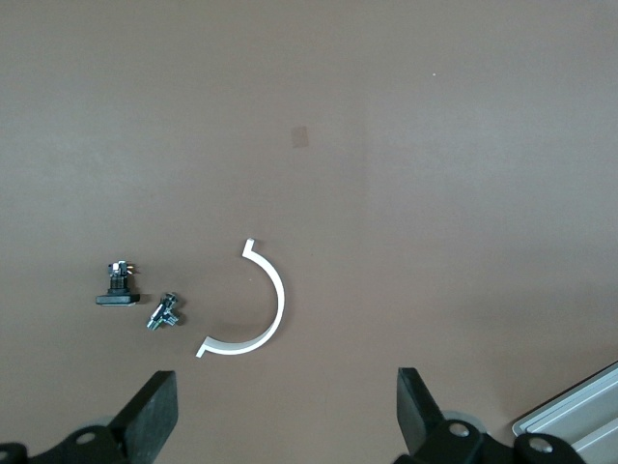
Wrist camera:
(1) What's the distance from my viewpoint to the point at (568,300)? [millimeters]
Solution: 579 mm
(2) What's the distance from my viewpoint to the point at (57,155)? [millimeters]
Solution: 545 mm
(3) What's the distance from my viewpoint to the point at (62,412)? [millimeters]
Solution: 585 mm
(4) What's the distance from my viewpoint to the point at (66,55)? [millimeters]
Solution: 531 mm
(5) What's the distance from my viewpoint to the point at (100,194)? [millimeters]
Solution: 552 mm
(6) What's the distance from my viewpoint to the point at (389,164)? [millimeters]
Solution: 554 mm
